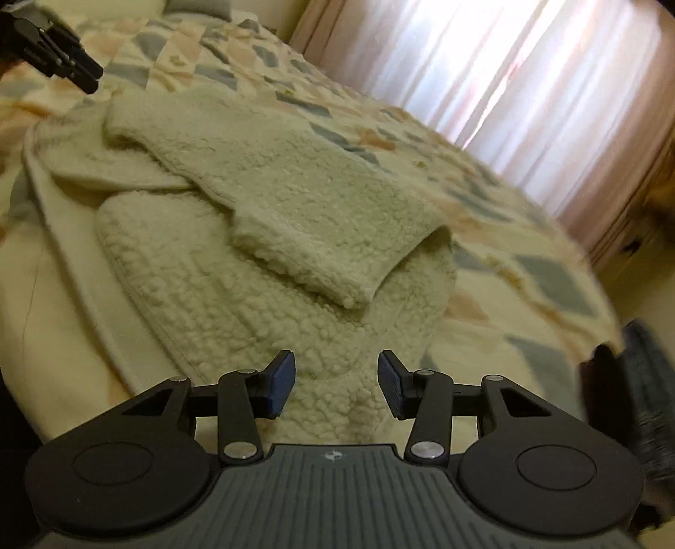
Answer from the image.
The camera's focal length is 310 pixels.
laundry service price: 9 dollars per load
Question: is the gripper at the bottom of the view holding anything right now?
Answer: no, its jaws are empty

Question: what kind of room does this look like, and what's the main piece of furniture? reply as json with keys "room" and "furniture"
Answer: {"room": "bedroom", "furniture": "bed"}

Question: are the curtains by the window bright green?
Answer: no, they're a pale pinkish white.

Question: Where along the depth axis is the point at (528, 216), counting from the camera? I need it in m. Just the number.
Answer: 0.913

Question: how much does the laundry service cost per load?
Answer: 9 dollars

